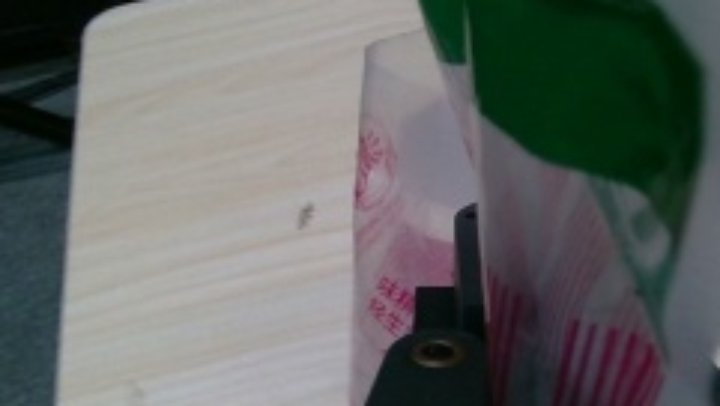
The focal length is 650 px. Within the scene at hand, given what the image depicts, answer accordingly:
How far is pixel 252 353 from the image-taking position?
10.73 inches

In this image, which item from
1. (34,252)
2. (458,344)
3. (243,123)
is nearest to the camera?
(458,344)

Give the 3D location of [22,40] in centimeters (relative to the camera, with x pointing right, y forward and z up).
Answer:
(-64.4, 140.8, 31.2)

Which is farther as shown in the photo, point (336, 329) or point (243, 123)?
point (243, 123)

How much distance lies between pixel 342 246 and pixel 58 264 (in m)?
1.01

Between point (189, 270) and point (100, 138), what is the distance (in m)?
0.11

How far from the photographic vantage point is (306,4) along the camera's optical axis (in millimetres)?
434

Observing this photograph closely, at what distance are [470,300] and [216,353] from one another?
0.670 ft

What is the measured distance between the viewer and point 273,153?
34.8cm

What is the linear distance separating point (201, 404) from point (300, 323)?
49 mm

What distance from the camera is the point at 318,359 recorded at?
265 millimetres

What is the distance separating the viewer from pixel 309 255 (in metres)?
0.30

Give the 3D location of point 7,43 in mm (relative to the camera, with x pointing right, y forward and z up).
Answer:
(-668, 1402, 303)

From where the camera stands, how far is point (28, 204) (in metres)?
1.29

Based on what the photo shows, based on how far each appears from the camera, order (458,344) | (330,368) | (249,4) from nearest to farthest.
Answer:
(458,344), (330,368), (249,4)

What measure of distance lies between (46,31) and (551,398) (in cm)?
153.1

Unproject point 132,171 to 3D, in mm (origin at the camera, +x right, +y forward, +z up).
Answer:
(-113, 356, 15)

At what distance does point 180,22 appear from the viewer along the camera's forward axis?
439 mm

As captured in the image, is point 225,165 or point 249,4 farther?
point 249,4

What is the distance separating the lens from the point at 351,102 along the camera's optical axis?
0.36 m

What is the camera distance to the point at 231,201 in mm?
330

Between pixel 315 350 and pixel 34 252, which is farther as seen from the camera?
pixel 34 252

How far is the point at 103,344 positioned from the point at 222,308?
0.05 m
